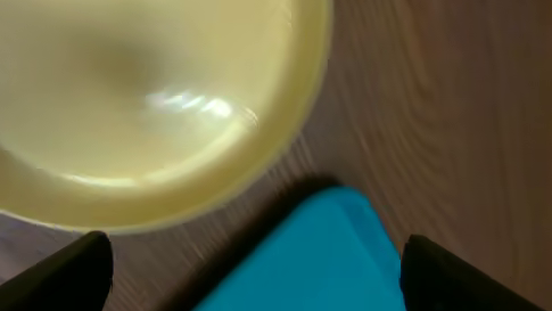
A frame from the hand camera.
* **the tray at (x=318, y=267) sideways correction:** right: 4.7 cm
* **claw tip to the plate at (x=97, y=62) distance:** 12.3 cm
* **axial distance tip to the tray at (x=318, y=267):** 13.1 cm
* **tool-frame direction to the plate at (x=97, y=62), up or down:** up
